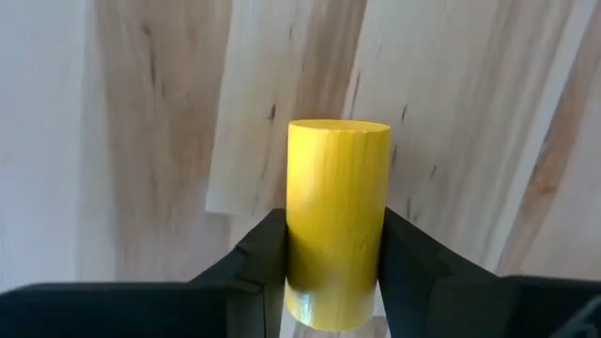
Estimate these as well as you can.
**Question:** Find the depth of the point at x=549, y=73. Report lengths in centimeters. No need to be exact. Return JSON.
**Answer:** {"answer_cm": 12}

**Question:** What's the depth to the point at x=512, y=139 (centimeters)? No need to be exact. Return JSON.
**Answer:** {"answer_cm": 13}

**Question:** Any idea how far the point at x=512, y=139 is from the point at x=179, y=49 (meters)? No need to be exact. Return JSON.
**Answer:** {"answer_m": 0.13}

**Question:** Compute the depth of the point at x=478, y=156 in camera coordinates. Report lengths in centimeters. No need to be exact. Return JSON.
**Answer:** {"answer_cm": 13}

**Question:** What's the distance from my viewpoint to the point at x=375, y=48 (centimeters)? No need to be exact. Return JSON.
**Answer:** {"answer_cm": 11}

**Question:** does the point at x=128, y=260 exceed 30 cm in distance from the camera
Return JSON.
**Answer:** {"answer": false}

